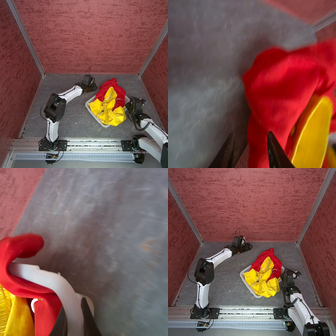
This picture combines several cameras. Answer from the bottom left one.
Must the end effector translate rightward to align with the basket at (42,275)?
A) Yes B) No
B
Please report the up or down distance, in the wrist camera image, between the gripper's pointing line and the basket at (42,275).
A) up: 0.03 m B) down: 0.03 m
A
